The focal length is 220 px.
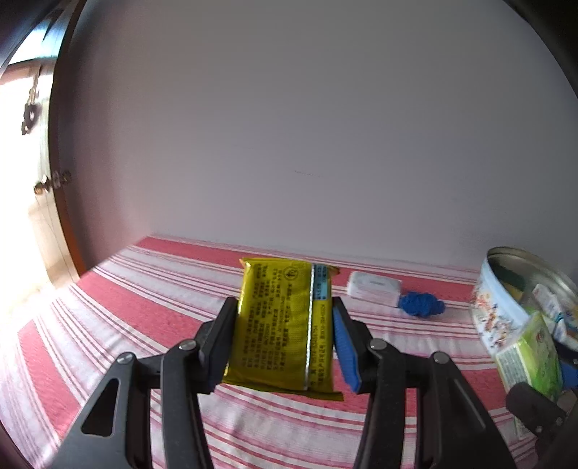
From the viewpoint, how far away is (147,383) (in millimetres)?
61

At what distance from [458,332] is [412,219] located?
0.201 meters

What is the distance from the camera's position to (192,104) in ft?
1.178

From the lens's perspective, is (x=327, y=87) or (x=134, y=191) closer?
(x=327, y=87)

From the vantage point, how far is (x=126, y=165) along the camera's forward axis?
478 mm

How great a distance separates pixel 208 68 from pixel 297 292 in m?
0.447

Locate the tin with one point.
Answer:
(495,310)

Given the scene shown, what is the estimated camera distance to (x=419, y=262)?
350 mm

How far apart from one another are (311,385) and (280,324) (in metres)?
0.034

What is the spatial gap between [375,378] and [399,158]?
0.338m

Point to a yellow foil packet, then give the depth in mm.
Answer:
(278, 324), 102 mm

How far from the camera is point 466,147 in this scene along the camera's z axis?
253 mm

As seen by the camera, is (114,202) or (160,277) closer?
(160,277)

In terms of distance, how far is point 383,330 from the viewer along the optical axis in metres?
0.227

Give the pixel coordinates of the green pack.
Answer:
(531, 356)

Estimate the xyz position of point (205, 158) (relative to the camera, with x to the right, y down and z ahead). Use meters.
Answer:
(-0.154, -0.162, 0.398)

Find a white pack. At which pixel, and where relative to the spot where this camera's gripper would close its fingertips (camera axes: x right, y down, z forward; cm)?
(374, 286), offset (11.3, 2.2, 13.1)

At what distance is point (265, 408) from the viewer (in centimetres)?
15.1

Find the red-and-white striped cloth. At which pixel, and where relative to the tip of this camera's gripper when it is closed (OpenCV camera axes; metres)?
[144,310], offset (-0.193, 0.060, 0.124)

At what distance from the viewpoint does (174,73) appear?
0.338 meters

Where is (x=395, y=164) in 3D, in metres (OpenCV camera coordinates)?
(0.176, -0.123, 0.310)
